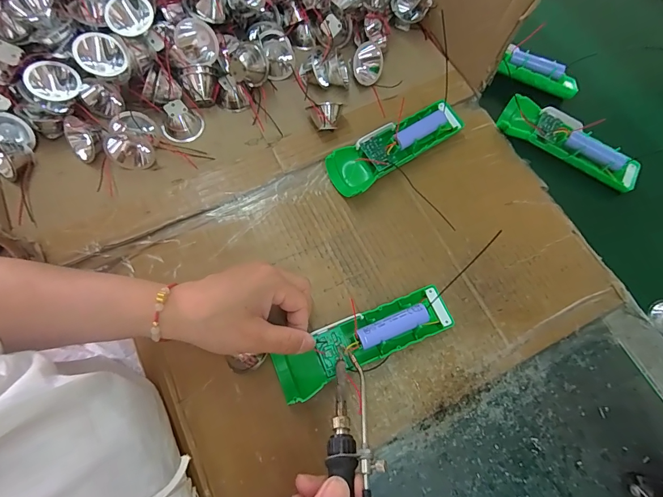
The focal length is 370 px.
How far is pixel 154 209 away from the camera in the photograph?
0.35m

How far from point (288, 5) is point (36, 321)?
0.40 meters

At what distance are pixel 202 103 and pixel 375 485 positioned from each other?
0.40m

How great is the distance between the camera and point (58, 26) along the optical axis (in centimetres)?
33.4

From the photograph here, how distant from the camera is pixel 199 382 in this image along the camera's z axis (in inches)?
12.69

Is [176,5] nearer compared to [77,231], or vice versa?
[77,231]

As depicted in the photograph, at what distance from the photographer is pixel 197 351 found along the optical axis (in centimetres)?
32.5

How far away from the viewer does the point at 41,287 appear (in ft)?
0.84

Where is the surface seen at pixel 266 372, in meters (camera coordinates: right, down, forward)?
(-0.058, 0.110, 0.330)

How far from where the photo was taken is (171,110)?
37.3cm

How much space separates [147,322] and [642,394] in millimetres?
411

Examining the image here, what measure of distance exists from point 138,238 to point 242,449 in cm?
21.2

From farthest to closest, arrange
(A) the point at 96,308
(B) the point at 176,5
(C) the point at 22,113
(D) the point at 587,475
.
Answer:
(B) the point at 176,5
(C) the point at 22,113
(D) the point at 587,475
(A) the point at 96,308

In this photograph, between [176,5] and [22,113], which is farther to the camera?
[176,5]

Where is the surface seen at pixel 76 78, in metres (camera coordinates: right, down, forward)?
(-0.239, -0.159, 0.347)

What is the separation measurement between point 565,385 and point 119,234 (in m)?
0.43

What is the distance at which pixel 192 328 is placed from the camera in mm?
256

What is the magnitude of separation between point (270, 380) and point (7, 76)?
0.36m

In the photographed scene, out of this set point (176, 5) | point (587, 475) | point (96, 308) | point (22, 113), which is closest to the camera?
point (96, 308)

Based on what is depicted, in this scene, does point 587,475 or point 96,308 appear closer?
point 96,308

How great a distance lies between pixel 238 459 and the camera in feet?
1.00

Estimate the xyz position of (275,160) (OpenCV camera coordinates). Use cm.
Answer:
(-5.9, -9.3, 39.0)

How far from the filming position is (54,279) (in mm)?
261
